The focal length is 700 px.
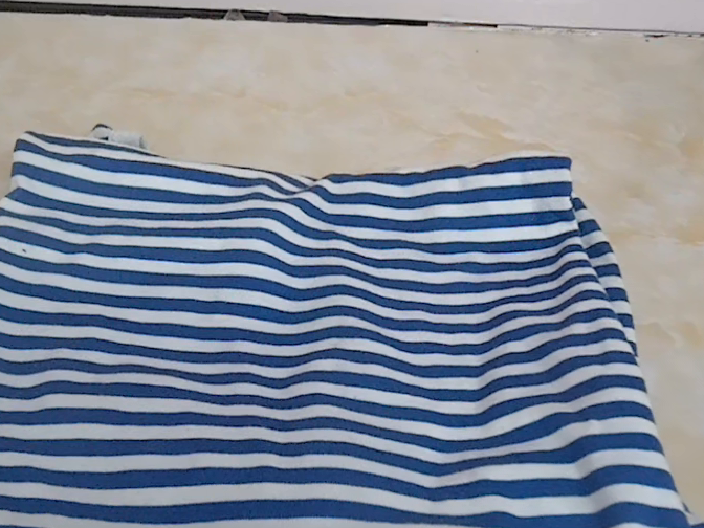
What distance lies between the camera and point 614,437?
0.649ft

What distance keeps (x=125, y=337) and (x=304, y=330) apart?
60 mm

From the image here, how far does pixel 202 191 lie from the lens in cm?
27.1

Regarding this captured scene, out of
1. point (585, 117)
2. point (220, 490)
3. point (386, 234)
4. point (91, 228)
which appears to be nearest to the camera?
point (220, 490)

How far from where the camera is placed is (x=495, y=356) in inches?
9.15

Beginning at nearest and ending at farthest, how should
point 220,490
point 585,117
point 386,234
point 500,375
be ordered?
point 220,490
point 500,375
point 386,234
point 585,117

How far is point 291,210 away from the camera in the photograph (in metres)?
0.270

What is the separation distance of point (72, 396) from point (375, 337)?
0.098 meters

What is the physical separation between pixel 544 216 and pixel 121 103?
8.03 inches

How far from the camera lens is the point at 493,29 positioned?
442mm

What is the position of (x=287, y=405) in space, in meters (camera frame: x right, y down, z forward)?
(-0.020, 0.040, 0.210)

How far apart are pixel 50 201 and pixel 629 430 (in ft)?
0.687

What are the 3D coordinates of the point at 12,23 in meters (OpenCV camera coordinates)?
(-0.191, -0.125, 0.383)

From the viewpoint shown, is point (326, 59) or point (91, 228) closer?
point (91, 228)

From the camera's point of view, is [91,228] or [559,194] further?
[559,194]

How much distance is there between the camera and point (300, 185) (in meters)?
0.286

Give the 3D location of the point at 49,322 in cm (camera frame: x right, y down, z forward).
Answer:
(-10.2, 1.8, 22.5)

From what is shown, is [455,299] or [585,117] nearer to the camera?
[455,299]

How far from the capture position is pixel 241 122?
34.0 centimetres

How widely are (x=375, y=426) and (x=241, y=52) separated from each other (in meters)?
0.246

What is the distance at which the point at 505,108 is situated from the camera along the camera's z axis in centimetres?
37.5

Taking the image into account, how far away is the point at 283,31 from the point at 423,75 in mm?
84

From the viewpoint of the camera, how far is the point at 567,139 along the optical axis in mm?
362
